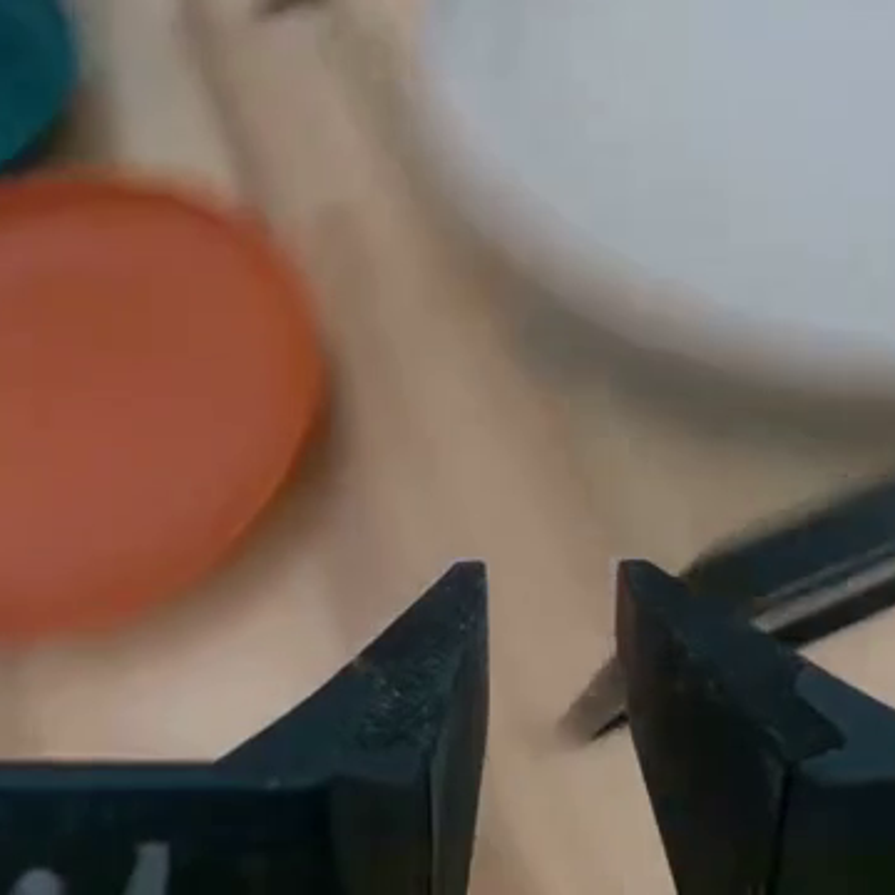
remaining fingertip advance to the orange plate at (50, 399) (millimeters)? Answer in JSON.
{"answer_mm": 214}
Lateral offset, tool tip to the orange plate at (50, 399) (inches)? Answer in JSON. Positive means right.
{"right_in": -7}
